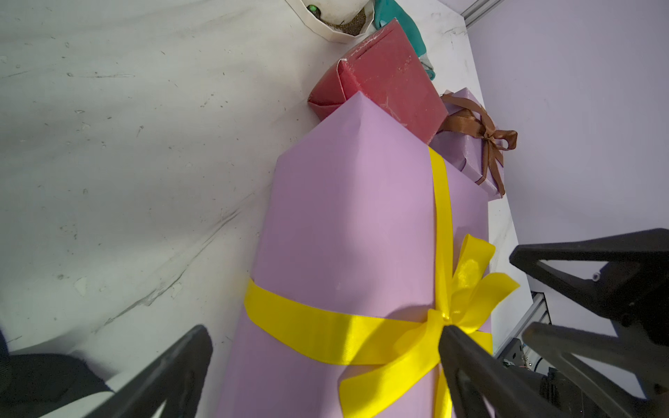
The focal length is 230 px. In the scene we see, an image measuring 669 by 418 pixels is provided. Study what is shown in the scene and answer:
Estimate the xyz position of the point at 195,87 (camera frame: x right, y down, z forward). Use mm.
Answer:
(-125, -104, 219)

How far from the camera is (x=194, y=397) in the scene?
8.0cm

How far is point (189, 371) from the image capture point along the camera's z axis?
75 millimetres

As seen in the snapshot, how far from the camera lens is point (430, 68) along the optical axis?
44.4 cm

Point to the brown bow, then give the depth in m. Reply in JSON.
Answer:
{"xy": [485, 132], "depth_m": 0.360}

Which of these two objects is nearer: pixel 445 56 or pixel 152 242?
pixel 152 242

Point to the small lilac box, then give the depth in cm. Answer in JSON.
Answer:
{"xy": [460, 155], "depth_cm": 33.4}

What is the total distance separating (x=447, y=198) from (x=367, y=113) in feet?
0.281

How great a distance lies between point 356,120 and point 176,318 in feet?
0.639

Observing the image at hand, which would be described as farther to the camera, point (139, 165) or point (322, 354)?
point (139, 165)

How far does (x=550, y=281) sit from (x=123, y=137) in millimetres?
337

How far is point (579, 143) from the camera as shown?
53.0 centimetres

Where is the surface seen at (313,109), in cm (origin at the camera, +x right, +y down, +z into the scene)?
(-1.9, -11.1, 28.8)

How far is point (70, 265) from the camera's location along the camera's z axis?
15.7 centimetres

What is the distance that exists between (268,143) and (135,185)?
120mm

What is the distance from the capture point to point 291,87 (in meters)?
0.280

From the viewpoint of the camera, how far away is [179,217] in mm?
196

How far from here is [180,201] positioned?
19.9 centimetres
